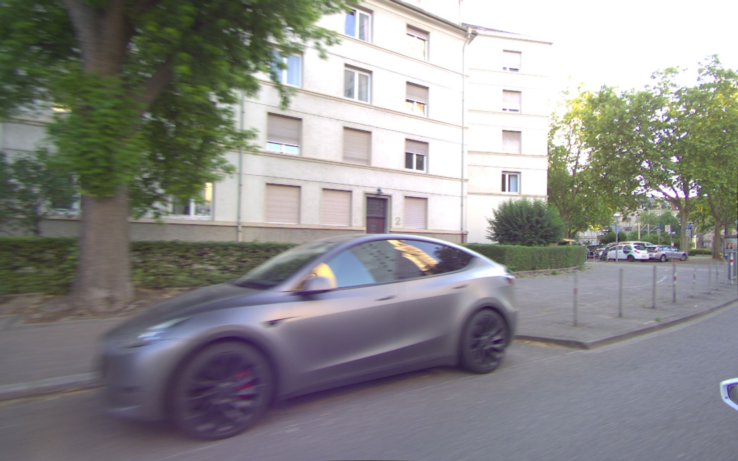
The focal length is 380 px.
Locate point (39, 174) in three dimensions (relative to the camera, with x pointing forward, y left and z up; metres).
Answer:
(10.46, 9.18, 1.55)

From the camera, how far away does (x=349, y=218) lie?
1869cm

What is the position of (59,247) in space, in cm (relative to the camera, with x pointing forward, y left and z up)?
(727, 601, -27)

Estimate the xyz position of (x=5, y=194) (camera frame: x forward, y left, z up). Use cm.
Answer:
(1078, 1043, 107)

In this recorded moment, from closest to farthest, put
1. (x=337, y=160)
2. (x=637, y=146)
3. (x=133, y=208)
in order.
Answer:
(x=133, y=208)
(x=337, y=160)
(x=637, y=146)

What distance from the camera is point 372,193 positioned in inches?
762

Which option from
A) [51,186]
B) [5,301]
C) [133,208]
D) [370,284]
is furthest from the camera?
[51,186]

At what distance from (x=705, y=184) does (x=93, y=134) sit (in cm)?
4301

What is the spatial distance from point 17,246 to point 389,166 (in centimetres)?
1524

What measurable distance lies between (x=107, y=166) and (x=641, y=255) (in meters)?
37.7

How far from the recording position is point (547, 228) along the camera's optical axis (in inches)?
768

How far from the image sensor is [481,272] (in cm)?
463

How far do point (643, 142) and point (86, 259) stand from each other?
36968mm

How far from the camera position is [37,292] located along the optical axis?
703 cm

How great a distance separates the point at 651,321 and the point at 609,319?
839mm

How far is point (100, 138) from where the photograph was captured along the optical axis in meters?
6.25

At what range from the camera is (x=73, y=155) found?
238 inches

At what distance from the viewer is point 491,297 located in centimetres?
449

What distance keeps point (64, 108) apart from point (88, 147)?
1.13 m

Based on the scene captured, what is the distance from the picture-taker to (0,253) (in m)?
6.98

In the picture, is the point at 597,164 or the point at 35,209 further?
the point at 597,164

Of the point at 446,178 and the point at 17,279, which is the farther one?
the point at 446,178

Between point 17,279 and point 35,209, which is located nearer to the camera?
point 17,279
